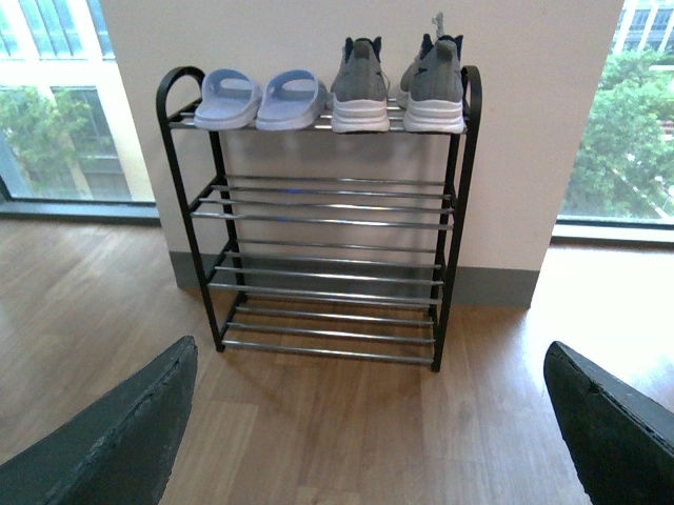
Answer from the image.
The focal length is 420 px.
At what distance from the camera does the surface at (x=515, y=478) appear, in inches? 27.6 in
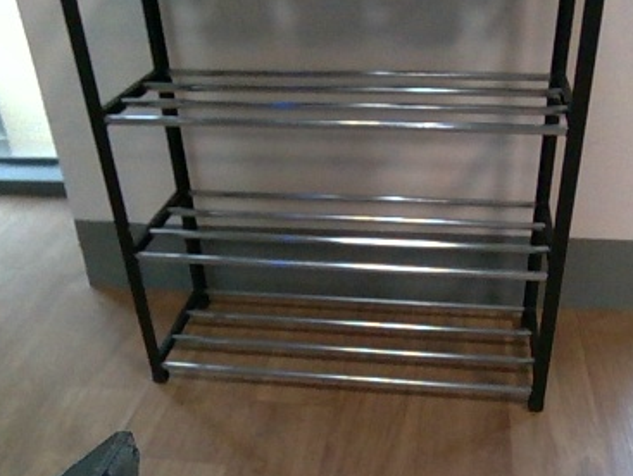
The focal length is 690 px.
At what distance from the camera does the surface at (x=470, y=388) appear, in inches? 33.6 in
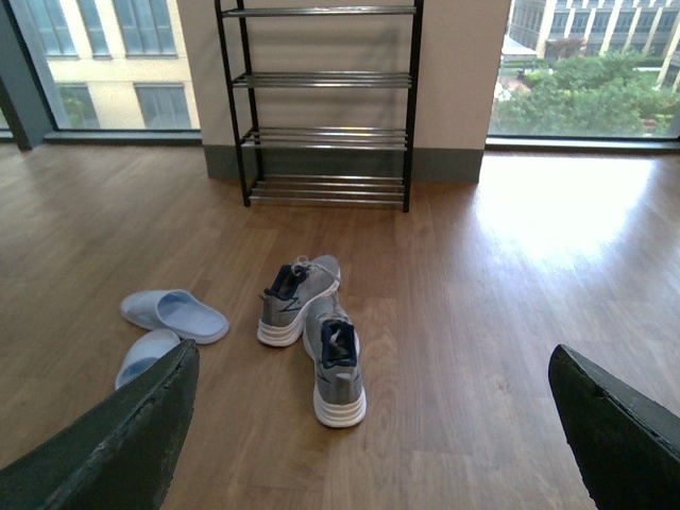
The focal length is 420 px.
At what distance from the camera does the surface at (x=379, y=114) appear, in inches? 54.4 in
